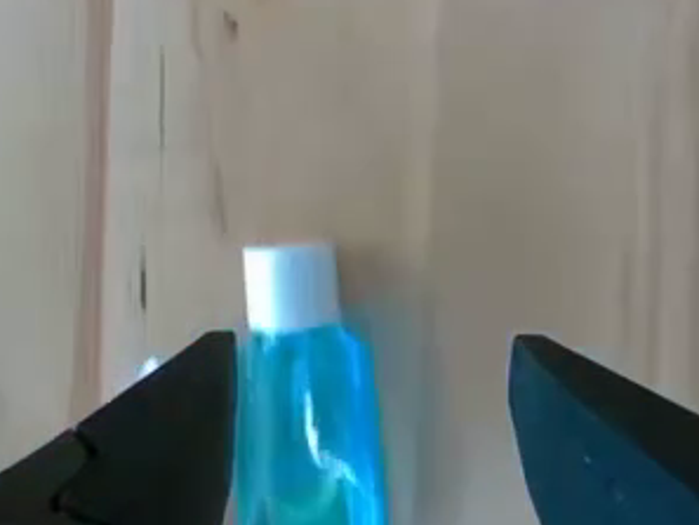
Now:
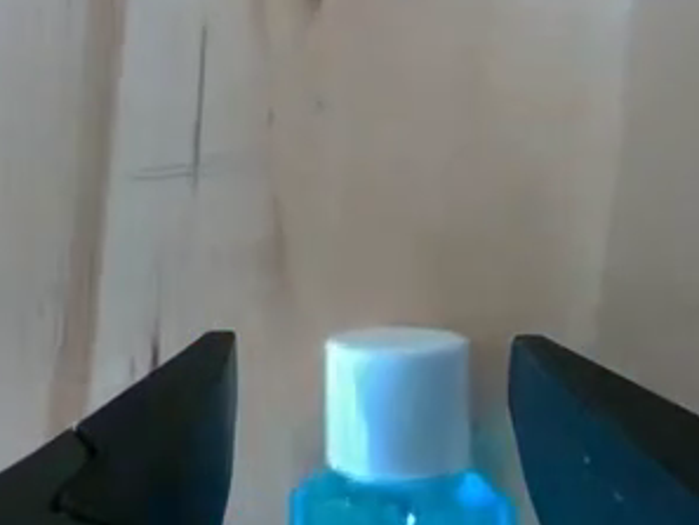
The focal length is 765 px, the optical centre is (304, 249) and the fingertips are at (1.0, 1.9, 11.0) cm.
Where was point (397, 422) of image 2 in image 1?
[288, 294]
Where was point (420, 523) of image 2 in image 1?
[306, 356]
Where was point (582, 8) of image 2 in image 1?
[406, 28]
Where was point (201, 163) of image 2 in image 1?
[165, 146]
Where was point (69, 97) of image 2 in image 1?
[78, 107]
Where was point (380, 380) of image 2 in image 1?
[277, 268]
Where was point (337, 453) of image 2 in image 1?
[254, 316]
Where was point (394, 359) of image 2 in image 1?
[285, 254]
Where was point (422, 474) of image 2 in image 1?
[306, 326]
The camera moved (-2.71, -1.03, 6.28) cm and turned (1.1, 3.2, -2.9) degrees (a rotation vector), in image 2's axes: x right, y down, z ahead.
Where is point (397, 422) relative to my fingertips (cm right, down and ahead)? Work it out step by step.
In image 1: (288, 294)
Lens distortion: small
Without the rotation = (288, 294) rotated by (-1.1, -3.2, 2.9) degrees = (242, 307)
Parallax in x = 242 - 397 = -155 px
Pixels from centre = 242 - 304 = -62 px
Depth = (focal length * move right - pixels from centre * move ahead) / parallax = (765 * (-2.71) - (-62) * 6.28) / (-155) = (-2073.15 - (-389.36)) / (-155) = -1683.79 / (-155) = 10.9 cm
Right of the camera = (x - centre x) * depth / focal length = (397 - 304) * 10.9 / 765 = 1.3 cm
Down from the camera = (y - centre y) * depth / focal length = (422 - 249) * 10.9 / 765 = 2.5 cm
From the fingertips = (right, down, depth) - fingertips = (1.3, 2.5, 10.9) - (1.0, 1.9, 11.0) = (0.3, 0.6, -0.1) cm
If I closed now, would that point be between the fingertips? yes
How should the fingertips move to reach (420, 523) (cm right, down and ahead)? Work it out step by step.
In image 1: (306, 356)
Lens distortion: small
Without the rotation = (306, 356) rotated by (-1.1, -3.2, 2.9) degrees = (257, 370)
Parallax in x = 257 - 420 = -163 px
Pixels from centre = 257 - 304 = -47 px
Depth = (focal length * move right - pixels from centre * move ahead) / parallax = (765 * (-2.71) - (-47) * 6.28) / (-163) = (-2073.15 - (-295.16)) / (-163) = -1777.99 / (-163) = 10.9 cm
Right of the camera = (x - centre x) * depth / focal length = (420 - 304) * 10.9 / 765 = 1.7 cm
Down from the camera = (y - centre y) * depth / focal length = (523 - 249) * 10.9 / 765 = 3.9 cm
From the fingertips = (right, down, depth) - fingertips = (1.7, 3.9, 10.9) - (1.0, 1.9, 11.0) = (0.7, 2.0, -0.1) cm
If I closed now, would that point be between the fingertips? no
